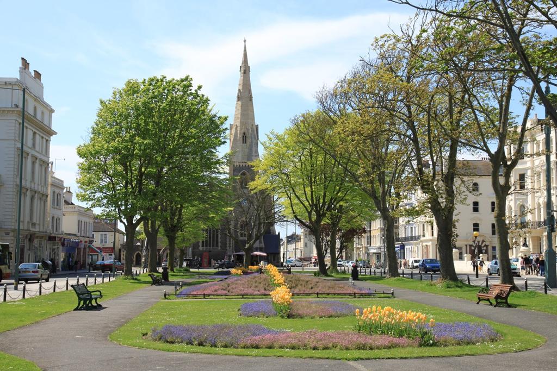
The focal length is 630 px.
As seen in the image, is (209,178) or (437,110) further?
(209,178)

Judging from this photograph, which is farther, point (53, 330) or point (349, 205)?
point (349, 205)

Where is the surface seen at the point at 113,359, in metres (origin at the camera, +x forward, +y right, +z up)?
(12.60, -3.30, -3.48)

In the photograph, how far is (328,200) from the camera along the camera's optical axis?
54.5 m

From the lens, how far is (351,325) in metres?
17.8

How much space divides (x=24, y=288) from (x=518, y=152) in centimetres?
2240

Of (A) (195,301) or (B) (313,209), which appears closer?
(A) (195,301)

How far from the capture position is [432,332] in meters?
15.0

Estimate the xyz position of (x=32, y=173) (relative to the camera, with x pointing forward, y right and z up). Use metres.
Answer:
(67.00, -26.15, 1.27)

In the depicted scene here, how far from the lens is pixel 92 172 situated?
46.1m

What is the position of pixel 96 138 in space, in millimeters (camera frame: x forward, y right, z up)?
(46438, -13398, 3445)

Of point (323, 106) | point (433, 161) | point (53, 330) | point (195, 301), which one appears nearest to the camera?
point (53, 330)

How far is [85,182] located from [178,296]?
18.8m

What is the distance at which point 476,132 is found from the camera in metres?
29.4

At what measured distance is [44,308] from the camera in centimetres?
2306

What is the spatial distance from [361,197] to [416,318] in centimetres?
4093

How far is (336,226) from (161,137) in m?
20.6

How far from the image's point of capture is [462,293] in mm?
30484

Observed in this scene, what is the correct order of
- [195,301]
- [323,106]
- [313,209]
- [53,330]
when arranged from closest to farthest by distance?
[53,330] → [195,301] → [323,106] → [313,209]

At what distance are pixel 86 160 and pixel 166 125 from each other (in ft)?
20.8

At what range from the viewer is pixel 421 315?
14.4 metres

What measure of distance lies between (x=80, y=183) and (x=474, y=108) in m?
29.2

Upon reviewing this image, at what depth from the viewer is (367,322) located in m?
15.5
